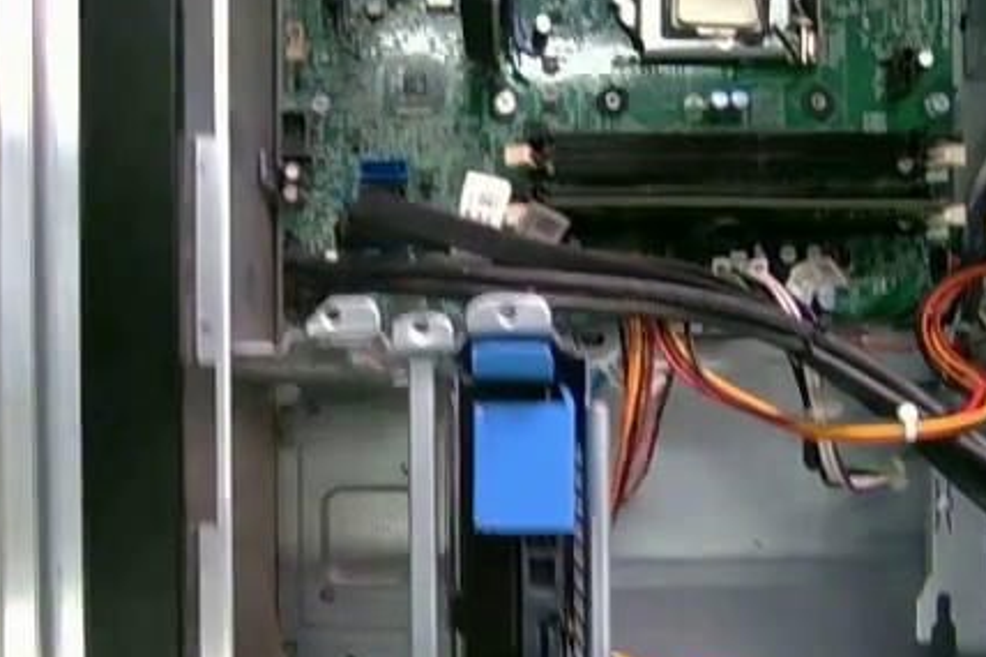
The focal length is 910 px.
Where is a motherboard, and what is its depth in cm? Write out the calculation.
Location: (669, 54)
Opposite edges: (284, 81), (957, 81)
Size in pixels = 957 - 284 = 673 px
True size ~ 24.4 cm
Distance from the camera = focal length * true size / size in pixels = 910 * 24.4 / 673 = 33.0 cm
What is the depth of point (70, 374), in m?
0.35
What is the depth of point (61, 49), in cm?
34.5
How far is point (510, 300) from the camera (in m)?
0.19
